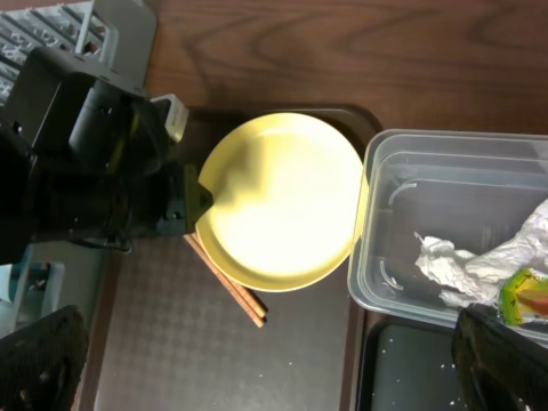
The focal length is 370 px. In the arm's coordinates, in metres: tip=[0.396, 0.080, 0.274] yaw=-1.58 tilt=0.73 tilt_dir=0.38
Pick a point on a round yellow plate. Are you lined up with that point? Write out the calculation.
Round yellow plate: at (282, 178)
Going straight down, the gripper lands at: (359, 305)
Offset right in the picture ≈ -0.075 m
Offset up in the picture ≈ 0.131 m
Picture right, in the arm's axes = (cos(yaw), sin(yaw)) = (cos(-1.58), sin(-1.58)) = (-0.009, -1.000)
Picture up, in the arm's axes = (-sin(yaw), cos(yaw)) = (1.000, -0.009)
Move = offset right × picture right + offset up × picture up = -0.075 × (-0.009, -1.000) + 0.131 × (1.000, -0.009) = (0.132, 0.074) m
Target = tip + move = (0.396, 0.080) + (0.132, 0.074) = (0.528, 0.154) m
Length of the move = √(0.132² + 0.074²) = 0.151 m
Lined up (within 0.02 m)? 0.151 ≥ 0.02, so no
